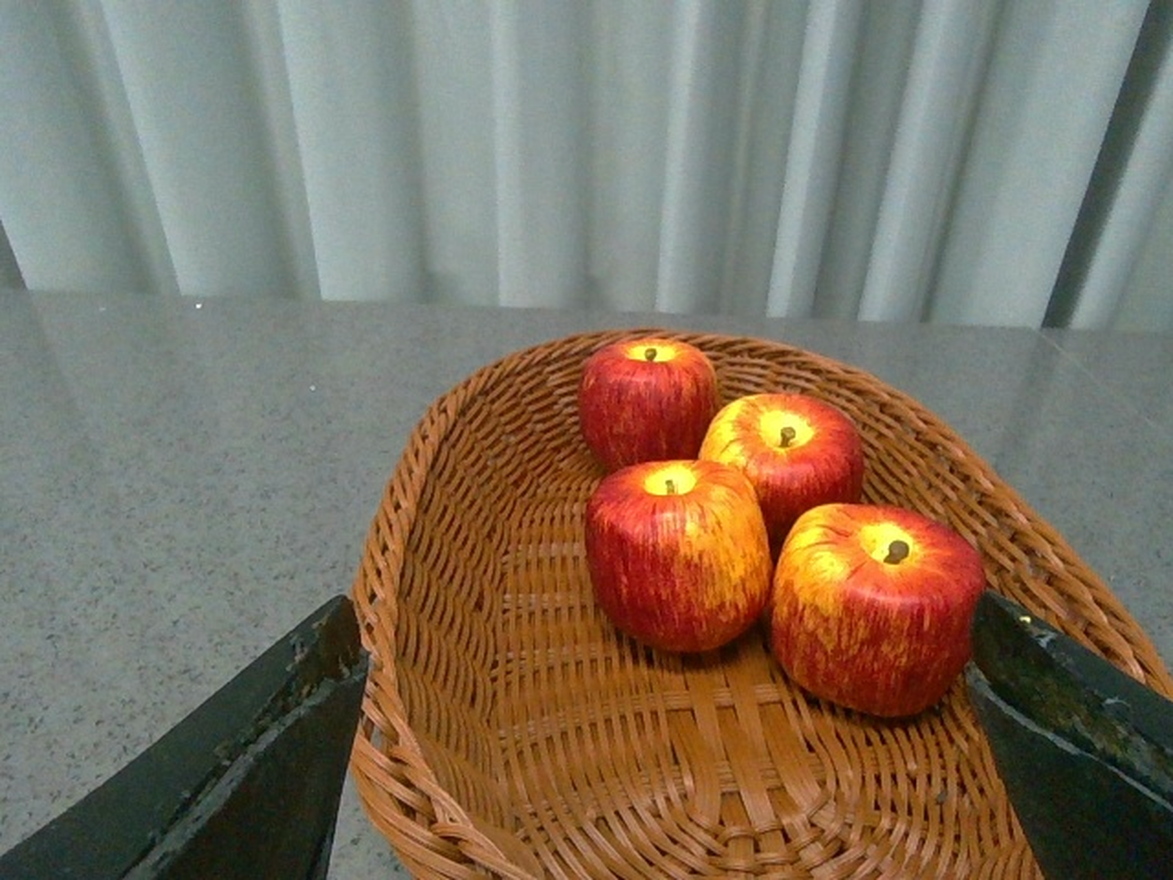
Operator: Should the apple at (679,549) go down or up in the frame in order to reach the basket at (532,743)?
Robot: down
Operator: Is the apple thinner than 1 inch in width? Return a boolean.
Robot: false
